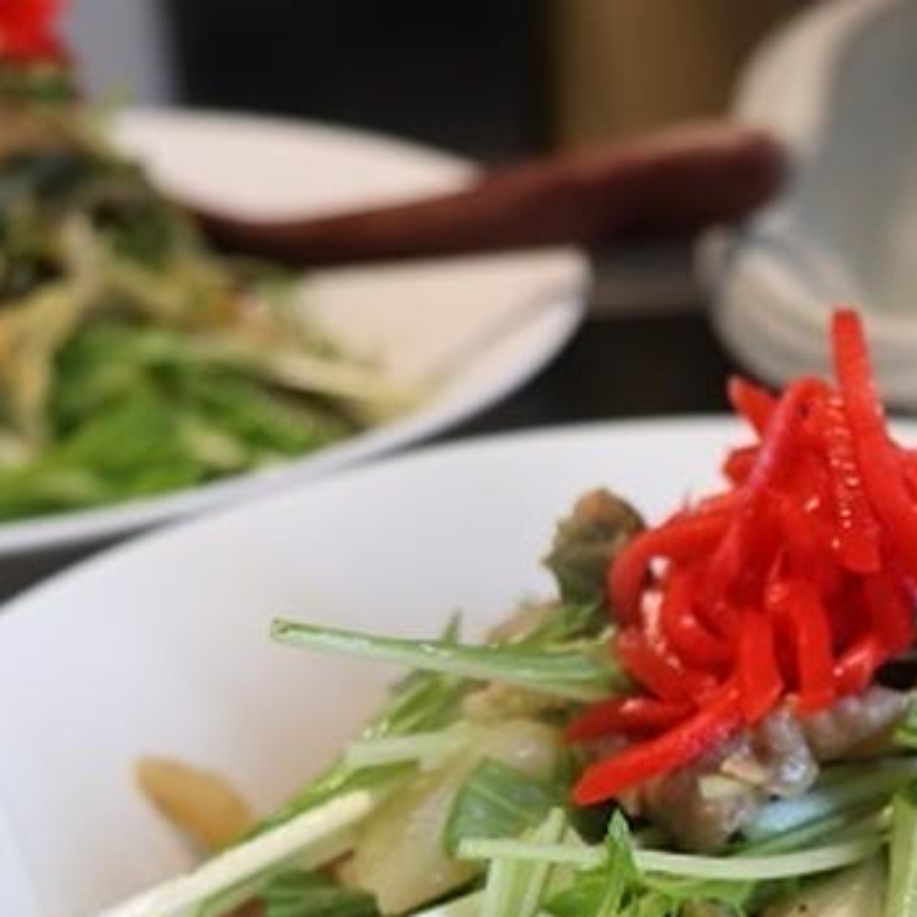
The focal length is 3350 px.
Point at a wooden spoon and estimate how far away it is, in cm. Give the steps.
Location: (539, 201)
Opposite edges: (216, 242), (783, 164)
Apparent size = √((783 − 216)² + (242 − 164)²) = 572 px
Actual size ≈ 10.2 cm
Depth = focal length × actual size / apparent size = 3350 × 10.2 / 572 = 59.7 cm
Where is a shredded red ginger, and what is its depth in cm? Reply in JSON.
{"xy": [822, 572], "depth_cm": 35.4}
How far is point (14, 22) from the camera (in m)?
0.618
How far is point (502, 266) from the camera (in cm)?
60.0
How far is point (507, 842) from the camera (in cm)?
34.7
